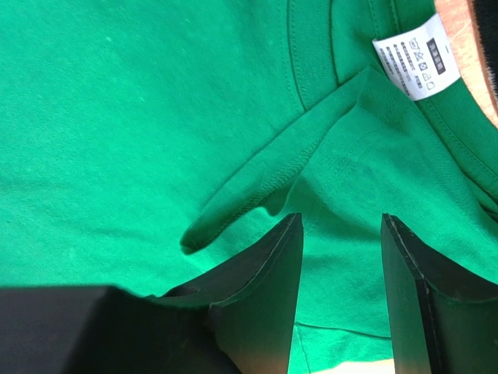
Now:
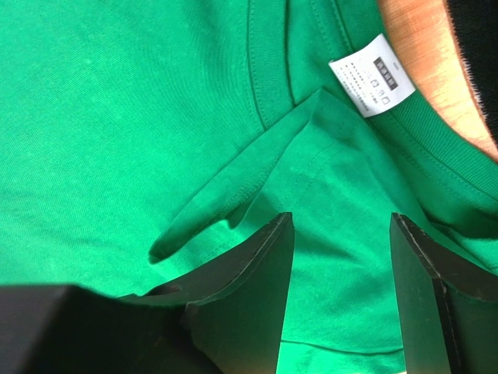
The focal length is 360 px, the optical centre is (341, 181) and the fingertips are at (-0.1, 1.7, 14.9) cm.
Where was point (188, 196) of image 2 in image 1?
[218, 182]
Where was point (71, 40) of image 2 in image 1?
[88, 15]
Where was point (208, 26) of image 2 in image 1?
out of view
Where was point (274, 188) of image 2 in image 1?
[314, 171]
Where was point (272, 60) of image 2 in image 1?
[314, 34]
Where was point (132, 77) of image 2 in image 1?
[158, 55]
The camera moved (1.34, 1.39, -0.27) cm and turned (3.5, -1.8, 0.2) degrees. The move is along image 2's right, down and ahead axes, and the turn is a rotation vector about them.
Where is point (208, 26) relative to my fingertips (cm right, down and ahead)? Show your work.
Match in image 1: out of view, so can't triangulate
Depth ≈ 17.0 cm
Right of the camera = (x − centre x) × depth / focal length = (208 − 341) × 17.0 / 360 = -6.3 cm
Down from the camera = (y − centre y) × depth / focal length = (26 − 181) × 17.0 / 360 = -7.3 cm
From the fingertips = (right, down, depth) − fingertips = (-6.3, -7.3, 17.0) − (-0.1, 1.7, 14.9) = (-6.2, -9.0, 2.1) cm
Between the fingers? no
